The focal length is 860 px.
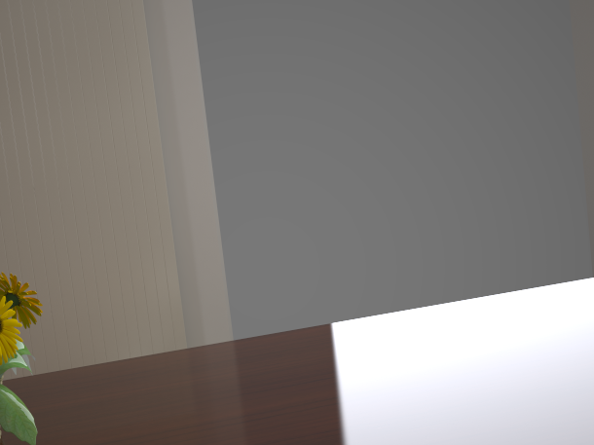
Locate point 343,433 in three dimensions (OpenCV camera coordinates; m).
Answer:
(0.05, 0.24, 0.99)

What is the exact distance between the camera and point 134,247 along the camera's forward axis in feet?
12.4

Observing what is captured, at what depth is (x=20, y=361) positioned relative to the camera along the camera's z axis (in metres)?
0.99

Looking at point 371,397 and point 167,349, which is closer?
point 371,397

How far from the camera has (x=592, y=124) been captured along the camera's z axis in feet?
13.8

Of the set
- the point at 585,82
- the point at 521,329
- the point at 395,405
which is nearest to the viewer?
the point at 395,405

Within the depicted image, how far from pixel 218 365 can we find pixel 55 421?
10.1 inches

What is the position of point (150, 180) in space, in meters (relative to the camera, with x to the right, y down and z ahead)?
(-0.64, -0.18, 3.75)

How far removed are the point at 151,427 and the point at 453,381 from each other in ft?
1.26

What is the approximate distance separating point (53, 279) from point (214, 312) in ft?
2.43

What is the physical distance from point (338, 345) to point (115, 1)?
269cm

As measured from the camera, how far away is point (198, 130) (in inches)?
151

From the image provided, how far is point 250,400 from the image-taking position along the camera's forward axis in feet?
3.70

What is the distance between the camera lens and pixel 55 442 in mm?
1058

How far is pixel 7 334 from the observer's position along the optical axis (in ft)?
3.06

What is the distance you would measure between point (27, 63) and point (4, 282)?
273 cm

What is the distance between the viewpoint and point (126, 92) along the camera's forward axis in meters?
3.68

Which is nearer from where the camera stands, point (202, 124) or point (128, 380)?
point (128, 380)

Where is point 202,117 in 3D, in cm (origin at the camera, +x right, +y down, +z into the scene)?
(-43, -47, 384)

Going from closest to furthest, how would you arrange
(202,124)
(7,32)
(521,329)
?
(521,329) < (7,32) < (202,124)

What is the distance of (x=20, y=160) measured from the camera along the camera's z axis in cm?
361

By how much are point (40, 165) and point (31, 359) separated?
842mm
